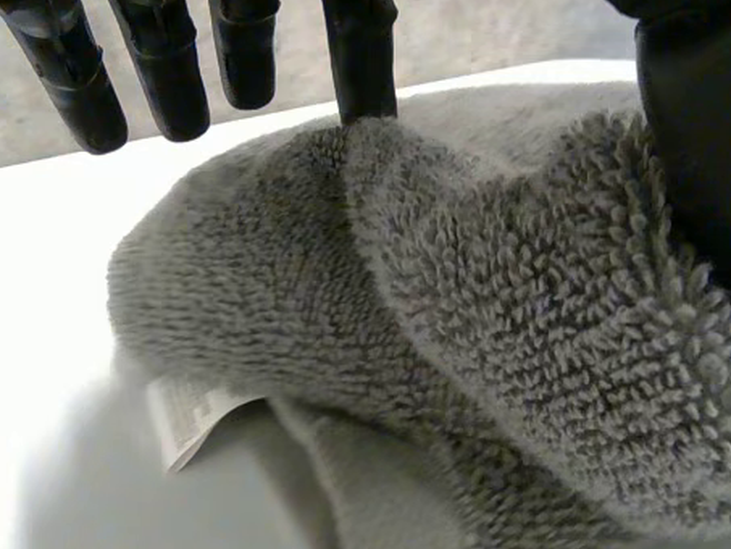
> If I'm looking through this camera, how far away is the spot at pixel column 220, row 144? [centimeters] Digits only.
60.9
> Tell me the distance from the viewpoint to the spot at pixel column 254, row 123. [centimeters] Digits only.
67.9
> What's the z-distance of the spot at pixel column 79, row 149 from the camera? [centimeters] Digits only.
62.1
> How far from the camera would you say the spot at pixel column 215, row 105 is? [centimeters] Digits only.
68.0
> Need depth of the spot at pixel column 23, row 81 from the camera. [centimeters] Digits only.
58.6
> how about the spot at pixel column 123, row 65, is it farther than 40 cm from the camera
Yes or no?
Yes.
